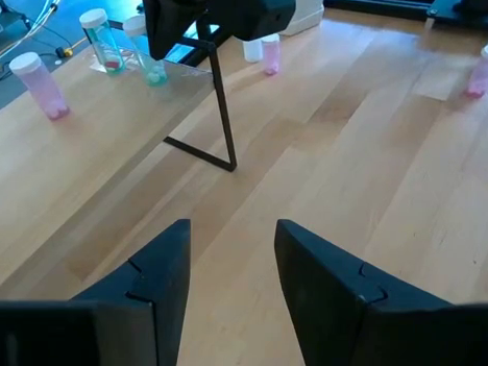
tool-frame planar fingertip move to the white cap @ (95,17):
left 11.6 cm, up 9.6 cm
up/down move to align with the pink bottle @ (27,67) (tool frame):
up 5.0 cm
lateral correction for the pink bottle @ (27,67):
left
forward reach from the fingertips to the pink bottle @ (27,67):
22.0 cm
